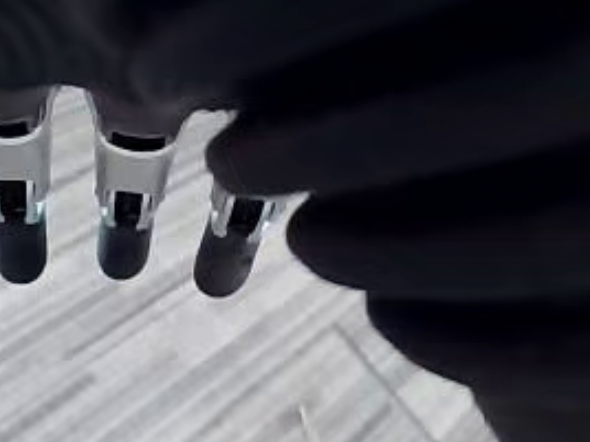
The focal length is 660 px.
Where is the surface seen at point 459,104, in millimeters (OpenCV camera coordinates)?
(18, -12, 83)

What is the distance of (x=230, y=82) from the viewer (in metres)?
0.06

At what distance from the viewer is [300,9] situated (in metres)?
0.06

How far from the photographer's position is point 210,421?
2.299 ft

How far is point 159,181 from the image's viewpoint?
175mm

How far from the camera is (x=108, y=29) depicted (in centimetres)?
6.3

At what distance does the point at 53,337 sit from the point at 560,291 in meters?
0.64

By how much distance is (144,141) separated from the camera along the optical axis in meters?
0.13

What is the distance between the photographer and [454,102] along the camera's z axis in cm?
7.9

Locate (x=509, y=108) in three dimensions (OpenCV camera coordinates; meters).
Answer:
(0.023, -0.012, 0.084)

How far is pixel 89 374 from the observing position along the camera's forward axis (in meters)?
0.66

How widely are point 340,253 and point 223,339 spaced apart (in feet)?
2.32

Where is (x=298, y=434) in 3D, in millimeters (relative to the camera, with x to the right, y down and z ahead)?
(7, 245, 749)

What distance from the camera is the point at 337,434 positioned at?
2.547 ft

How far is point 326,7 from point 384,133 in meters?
0.01

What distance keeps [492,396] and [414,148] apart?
0.203 ft
